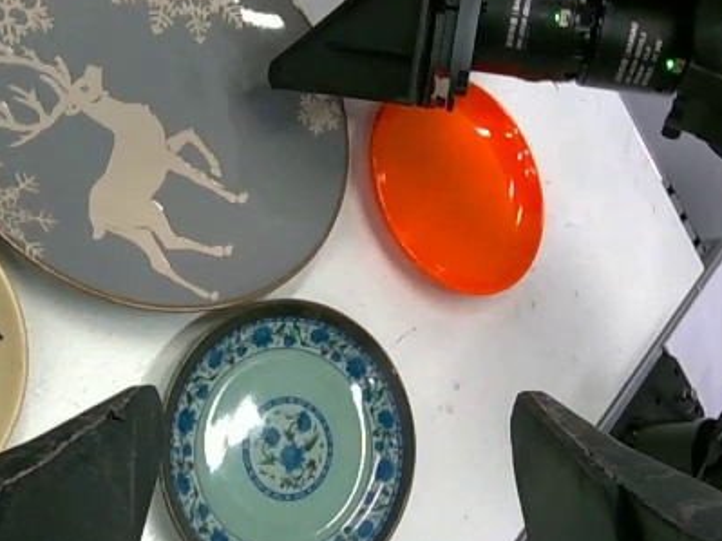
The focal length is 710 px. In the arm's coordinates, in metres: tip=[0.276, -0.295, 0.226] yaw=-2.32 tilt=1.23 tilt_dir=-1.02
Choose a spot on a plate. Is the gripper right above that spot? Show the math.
Plate: at (96, 37)
Going straight down, the gripper lands at: (67, 459)
Gap right in the picture ≈ -0.010 m (measured in the arm's xy plane; from this camera angle, the point appears right of the landing spot)
Gap up in the picture ≈ 0.205 m
Picture right, in the arm's axes = (cos(yaw), sin(yaw)) = (cos(-2.32), sin(-2.32)) = (-0.681, -0.732)
Picture up, in the arm's axes = (-sin(yaw), cos(yaw)) = (0.732, -0.681)
Move = gap right · picture right + gap up · picture up = -0.010 · (-0.681, -0.732) + 0.205 · (0.732, -0.681) = (0.157, -0.132) m
Target = tip + move = (0.276, -0.295) + (0.157, -0.132) = (0.433, -0.427) m
Distance to move = √(0.157² + (-0.132)²) = 0.205 m
Lined up (within 0.02 m)? 0.205 ≥ 0.02, so no
